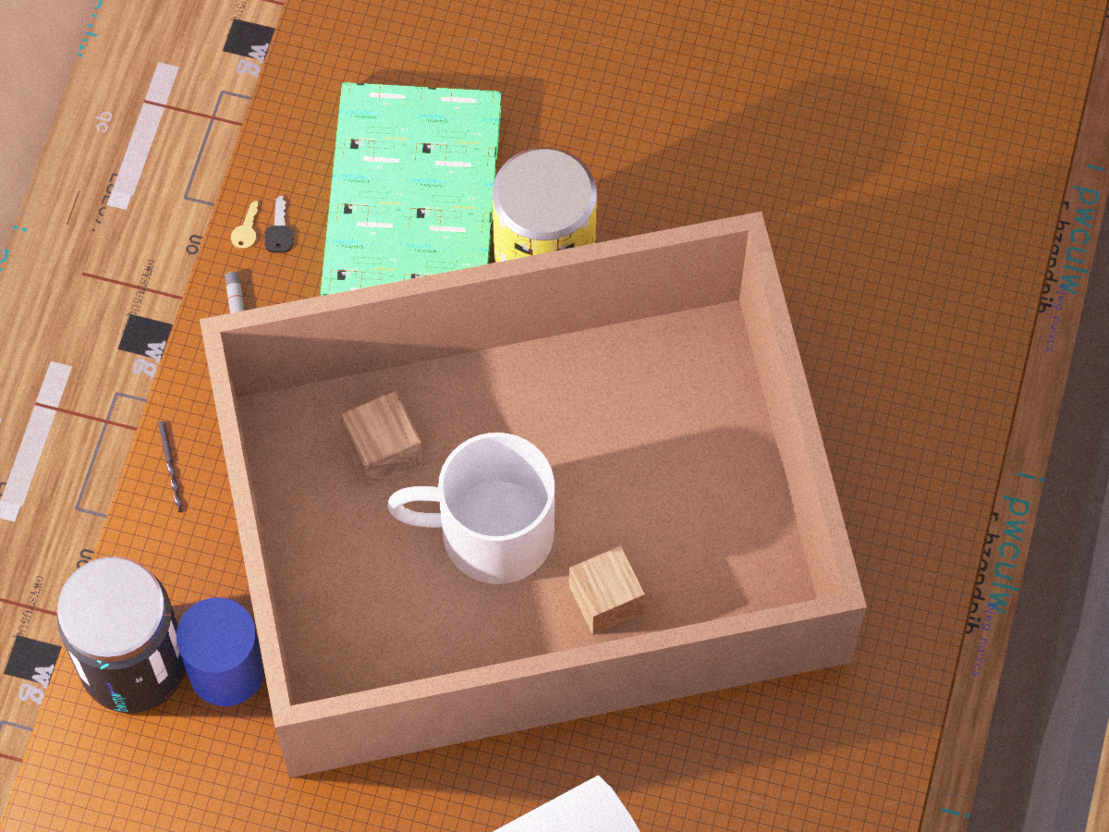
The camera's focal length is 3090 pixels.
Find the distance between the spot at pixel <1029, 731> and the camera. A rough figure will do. 2.3 metres.
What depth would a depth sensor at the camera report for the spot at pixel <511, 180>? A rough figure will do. 2.2 metres.
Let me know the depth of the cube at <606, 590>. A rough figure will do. 2.1 metres.
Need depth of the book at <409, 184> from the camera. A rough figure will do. 2.3 metres.
